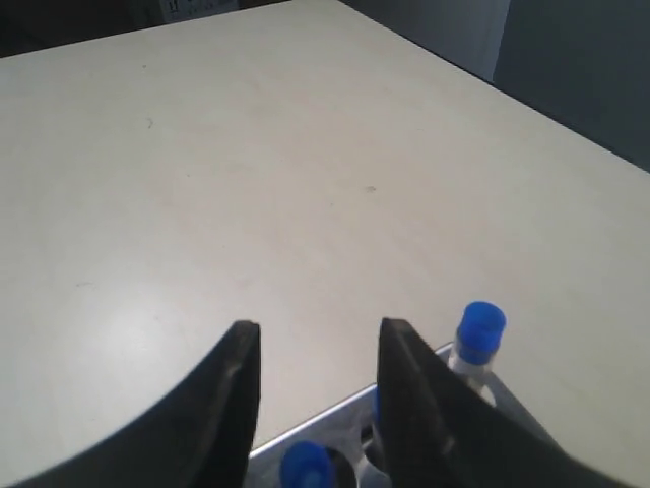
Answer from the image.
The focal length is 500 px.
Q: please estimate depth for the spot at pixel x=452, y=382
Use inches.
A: 3.5 in
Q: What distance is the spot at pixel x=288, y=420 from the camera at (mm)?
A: 243 mm
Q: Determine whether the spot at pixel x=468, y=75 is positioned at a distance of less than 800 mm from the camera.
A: yes
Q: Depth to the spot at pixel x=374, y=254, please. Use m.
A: 0.325 m
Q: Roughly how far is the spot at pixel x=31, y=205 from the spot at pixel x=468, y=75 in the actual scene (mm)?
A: 411 mm
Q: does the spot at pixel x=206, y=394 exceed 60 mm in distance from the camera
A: yes
